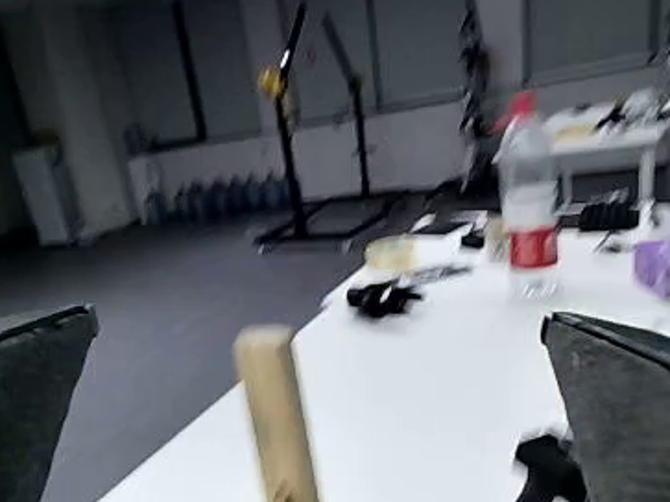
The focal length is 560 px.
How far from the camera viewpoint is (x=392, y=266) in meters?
1.147

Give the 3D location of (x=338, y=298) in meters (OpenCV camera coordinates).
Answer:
(0.007, 0.093, 1.083)

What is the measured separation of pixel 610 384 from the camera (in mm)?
77

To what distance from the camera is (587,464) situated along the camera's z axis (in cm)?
8.3

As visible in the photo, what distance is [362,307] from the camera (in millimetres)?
943

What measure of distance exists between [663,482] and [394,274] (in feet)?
3.494

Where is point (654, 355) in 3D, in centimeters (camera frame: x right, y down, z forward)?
(4.0, 1.3, 6.8)

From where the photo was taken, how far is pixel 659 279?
2.701ft

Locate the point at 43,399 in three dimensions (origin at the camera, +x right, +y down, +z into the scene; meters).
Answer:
(-0.043, 0.022, 0.080)

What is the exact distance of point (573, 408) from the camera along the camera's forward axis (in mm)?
88

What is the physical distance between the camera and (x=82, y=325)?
3.73 inches

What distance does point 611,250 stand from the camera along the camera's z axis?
3.480 ft

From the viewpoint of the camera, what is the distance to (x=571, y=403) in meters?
0.088
